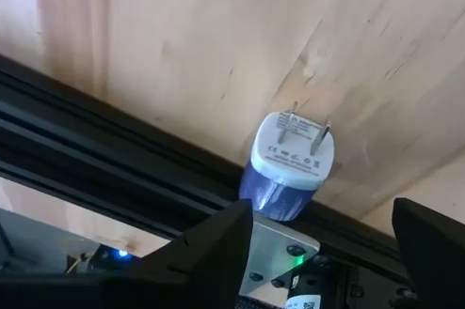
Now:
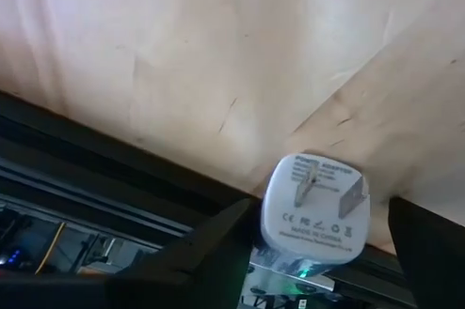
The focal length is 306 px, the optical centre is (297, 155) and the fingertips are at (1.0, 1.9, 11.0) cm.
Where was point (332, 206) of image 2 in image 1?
[306, 147]
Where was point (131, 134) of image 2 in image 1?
[152, 114]
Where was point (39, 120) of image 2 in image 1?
[85, 105]
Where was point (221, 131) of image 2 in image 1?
[222, 102]
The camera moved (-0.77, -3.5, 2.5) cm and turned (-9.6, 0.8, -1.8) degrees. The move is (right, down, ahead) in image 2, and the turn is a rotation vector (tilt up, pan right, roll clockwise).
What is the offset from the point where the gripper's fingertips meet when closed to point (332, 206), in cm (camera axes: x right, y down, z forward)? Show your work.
Match in image 1: (306, 147)
Lens distortion: small
With the camera's turn undone = (306, 147) rotated by (9.6, -0.8, 1.8) degrees = (303, 95)
Disparity in y = 95 - 206 = -111 px
Pixels from centre = 95 - 155 = -60 px
Depth = (focal length * move down - pixels from centre * move ahead) / disparity = (306 * (-3.5) - (-60) * 2.5) / (-111) = (-1071 - (-150)) / (-111) = -921 / (-111) = 8.3 cm
Right of the camera = (x - centre x) * depth / focal length = (332 - 297) * 8.3 / 306 = 0.9 cm
Down from the camera = (y - centre y) * depth / focal length = (206 - 155) * 8.3 / 306 = 1.4 cm
Offset = (right, down, depth) - fingertips = (0.9, 1.4, 8.3) - (1.0, 1.9, 11.0) = (-0.1, -0.5, -2.7) cm
Is that point where the fingertips would close? maybe
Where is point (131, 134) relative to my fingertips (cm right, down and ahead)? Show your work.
Match in image 1: (152, 114)
Lens distortion: small
With the camera's turn undone = (152, 114) rotated by (9.6, -0.8, 1.8) degrees = (143, 55)
Disparity in y = 55 - 134 = -79 px
Pixels from centre = 55 - 155 = -100 px
Depth = (focal length * move down - pixels from centre * move ahead) / disparity = (306 * (-3.5) - (-100) * 2.5) / (-79) = (-1071 - (-250)) / (-79) = -821 / (-79) = 10.4 cm
Right of the camera = (x - centre x) * depth / focal length = (131 - 297) * 10.4 / 306 = -5.6 cm
Down from the camera = (y - centre y) * depth / focal length = (134 - 155) * 10.4 / 306 = -0.7 cm
Offset = (right, down, depth) - fingertips = (-5.6, -0.7, 10.4) - (1.0, 1.9, 11.0) = (-6.6, -2.6, -0.6) cm
Is that point where the fingertips would close? no
